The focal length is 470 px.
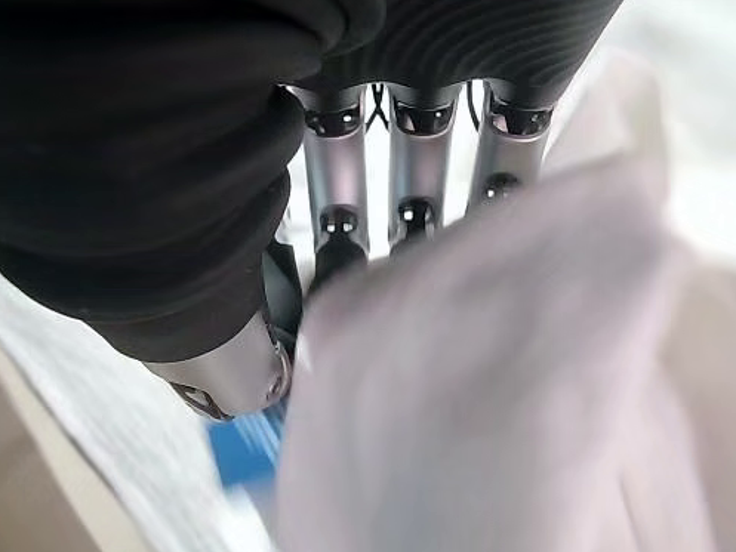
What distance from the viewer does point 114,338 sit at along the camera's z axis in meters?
0.065

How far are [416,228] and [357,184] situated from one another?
2.7 centimetres

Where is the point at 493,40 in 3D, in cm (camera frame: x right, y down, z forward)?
(2.1, -4.0, 8.2)

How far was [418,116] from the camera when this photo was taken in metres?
0.119

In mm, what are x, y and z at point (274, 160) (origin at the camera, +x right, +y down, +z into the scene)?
(-13, -17, 68)

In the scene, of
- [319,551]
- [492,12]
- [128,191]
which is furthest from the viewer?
[319,551]

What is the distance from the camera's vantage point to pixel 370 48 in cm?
8.6

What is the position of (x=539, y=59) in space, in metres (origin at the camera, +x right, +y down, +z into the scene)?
(0.032, -0.040, 0.089)

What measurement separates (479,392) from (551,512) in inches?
1.29

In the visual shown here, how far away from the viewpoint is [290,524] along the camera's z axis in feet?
0.354

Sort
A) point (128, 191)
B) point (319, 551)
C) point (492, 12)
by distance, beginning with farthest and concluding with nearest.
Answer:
1. point (319, 551)
2. point (492, 12)
3. point (128, 191)

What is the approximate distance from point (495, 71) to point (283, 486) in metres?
0.099

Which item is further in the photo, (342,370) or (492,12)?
(342,370)

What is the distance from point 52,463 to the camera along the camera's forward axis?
34.4 centimetres

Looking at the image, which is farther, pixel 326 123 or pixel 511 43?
pixel 326 123

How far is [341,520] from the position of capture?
10.7 centimetres

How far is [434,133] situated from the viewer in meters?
0.123

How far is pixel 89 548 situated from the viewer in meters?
0.299

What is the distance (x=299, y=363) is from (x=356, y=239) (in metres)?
0.041

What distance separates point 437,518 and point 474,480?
0.043 feet

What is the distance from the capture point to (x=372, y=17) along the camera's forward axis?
0.205 ft

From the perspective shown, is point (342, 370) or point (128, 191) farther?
point (342, 370)

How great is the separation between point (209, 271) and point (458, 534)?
0.285ft
